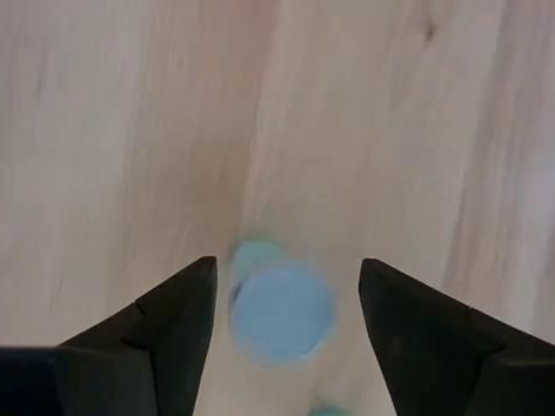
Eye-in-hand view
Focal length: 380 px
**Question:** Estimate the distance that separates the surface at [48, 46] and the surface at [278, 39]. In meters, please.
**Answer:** 0.088

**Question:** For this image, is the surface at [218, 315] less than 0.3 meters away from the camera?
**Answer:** yes

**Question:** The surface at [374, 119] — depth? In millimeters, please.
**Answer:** 160

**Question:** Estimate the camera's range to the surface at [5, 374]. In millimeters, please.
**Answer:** 34

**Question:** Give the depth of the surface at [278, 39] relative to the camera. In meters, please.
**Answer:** 0.151

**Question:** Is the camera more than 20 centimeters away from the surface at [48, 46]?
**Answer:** no

